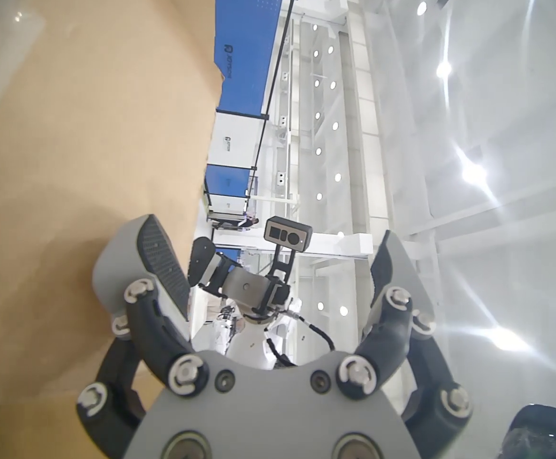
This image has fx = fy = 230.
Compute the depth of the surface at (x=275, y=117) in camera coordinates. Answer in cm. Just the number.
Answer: 721.0
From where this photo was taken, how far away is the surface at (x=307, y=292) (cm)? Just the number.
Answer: 791.5
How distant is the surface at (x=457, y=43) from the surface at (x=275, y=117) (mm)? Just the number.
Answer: 4841
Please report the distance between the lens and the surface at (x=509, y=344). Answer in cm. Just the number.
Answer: 351.3
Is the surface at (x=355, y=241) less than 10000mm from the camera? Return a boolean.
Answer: True
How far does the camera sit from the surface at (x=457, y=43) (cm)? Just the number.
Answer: 428.3
